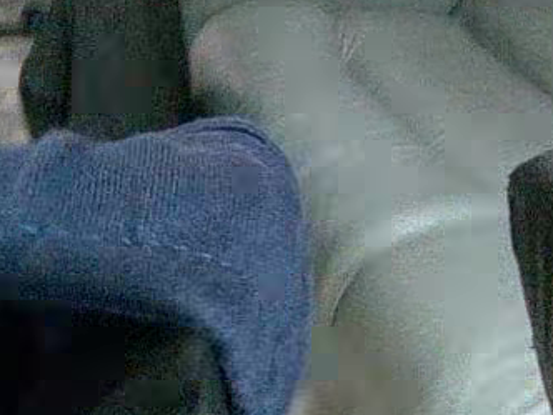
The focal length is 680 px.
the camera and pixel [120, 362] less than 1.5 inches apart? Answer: nope
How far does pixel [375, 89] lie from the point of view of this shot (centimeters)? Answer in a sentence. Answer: Looking through the camera, pixel [375, 89] is about 93.8 centimeters away.
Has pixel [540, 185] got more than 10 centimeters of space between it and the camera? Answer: nope
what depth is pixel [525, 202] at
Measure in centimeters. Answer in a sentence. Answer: From the lens, pixel [525, 202] is about 9.3 centimeters away.
